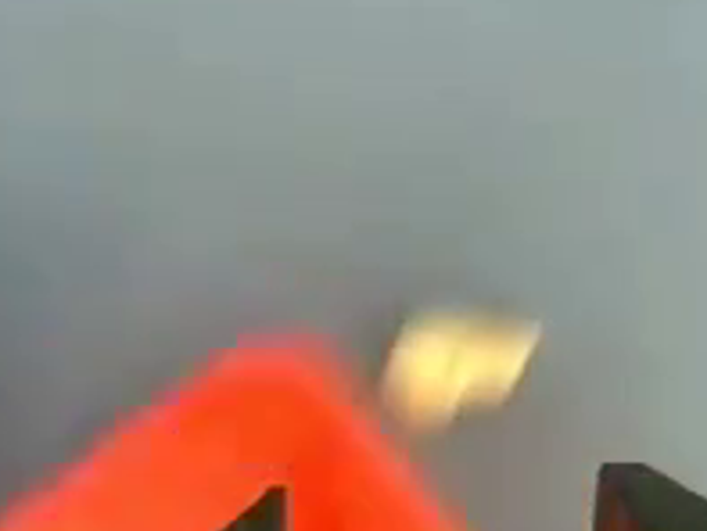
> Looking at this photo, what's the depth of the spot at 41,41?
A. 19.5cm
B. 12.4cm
A. 19.5cm
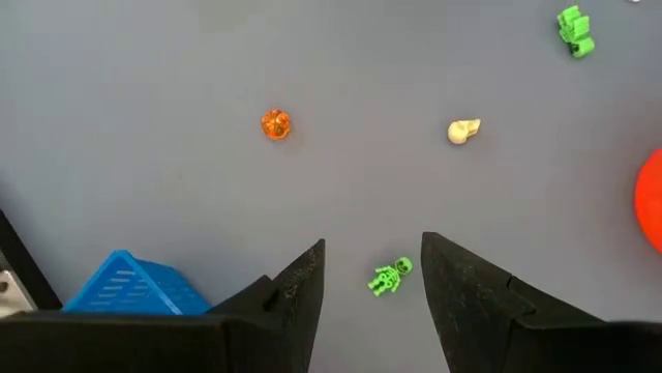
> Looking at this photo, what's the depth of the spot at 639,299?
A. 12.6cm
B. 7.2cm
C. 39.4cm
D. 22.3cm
D. 22.3cm
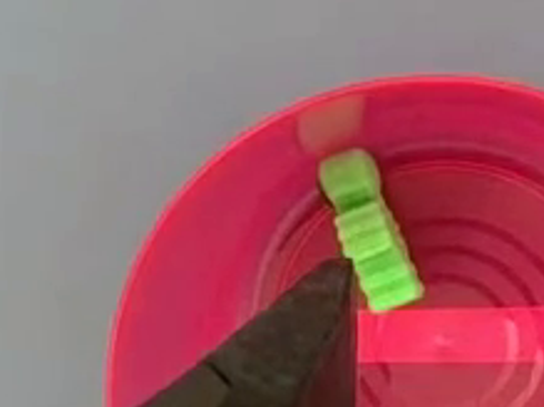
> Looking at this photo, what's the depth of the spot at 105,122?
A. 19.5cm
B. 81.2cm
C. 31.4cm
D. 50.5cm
A. 19.5cm
